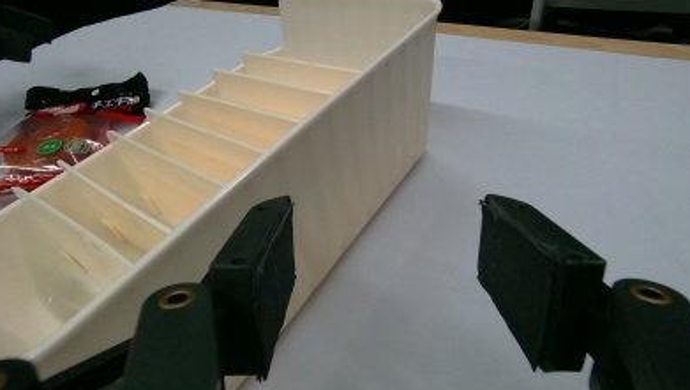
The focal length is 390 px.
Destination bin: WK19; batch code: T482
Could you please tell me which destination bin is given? The destination bin given is WK19.
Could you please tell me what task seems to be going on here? A gripper seems to be working at a table, perhaps to handle items around a divided container.
For the packet at 67,135 and the surface at 394,311, how much farther from the camera is the first? Tell me briefly. 14.5 cm behind.
Distance from the packet at 67,135 to the surface at 394,311? Tell me briefly. 30.7 cm or so.
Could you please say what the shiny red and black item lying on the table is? A packaged snack, by its look
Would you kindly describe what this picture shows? Two black gripper fingers are open above a pale table, beside a cream plastic container with dividers and a red and black packet.
Please determine whether the tray wall at 352,150 is closer to the camera than the surface at 195,69. Write 1 for yes and 0 for no. 1
Work out how far the surface at 473,323 is from the camera's viewpoint. Answer in a sentence. It's about 16.5 cm away.
